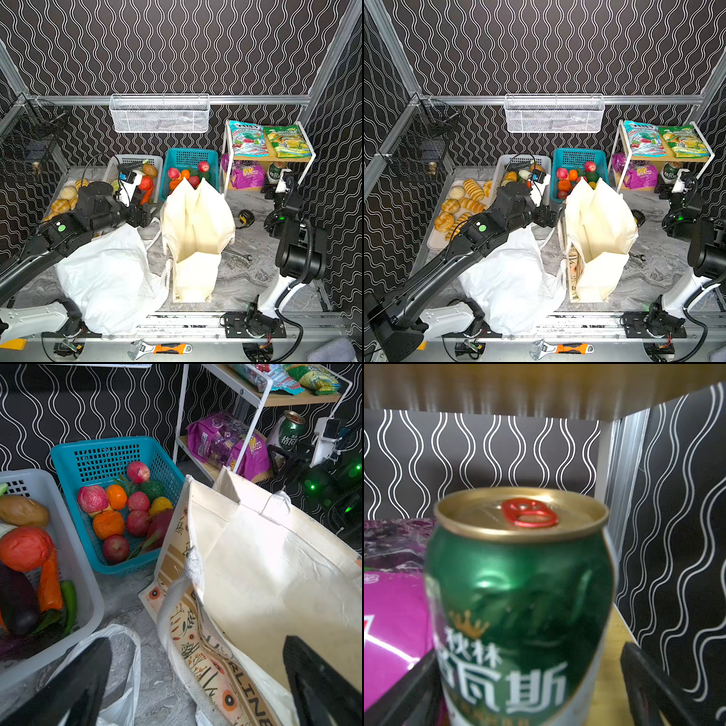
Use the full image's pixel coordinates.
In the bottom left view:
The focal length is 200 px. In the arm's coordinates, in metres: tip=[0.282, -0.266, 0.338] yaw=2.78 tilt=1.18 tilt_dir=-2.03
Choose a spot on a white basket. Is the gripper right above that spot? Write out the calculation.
White basket: at (77, 558)
Where the gripper would land: (152, 700)
Gap right in the image ~ -0.151 m
Gap up in the image ~ 0.168 m
Image right, in the arm's axes = (cos(yaw), sin(yaw)) = (cos(2.78), sin(2.78)) = (-0.935, 0.354)
Image up, in the arm's axes = (-sin(yaw), cos(yaw)) = (-0.354, -0.935)
Move = gap right * image right + gap up * image up = -0.151 * (-0.935, 0.354) + 0.168 * (-0.354, -0.935) = (0.082, -0.211) m
Target = tip + move = (0.282, -0.266) + (0.082, -0.211) = (0.364, -0.477) m
Length of the move = sqrt(0.082**2 + (-0.211)**2) = 0.226 m
Lined up (within 0.02 m)? 0.226 >= 0.02, so no
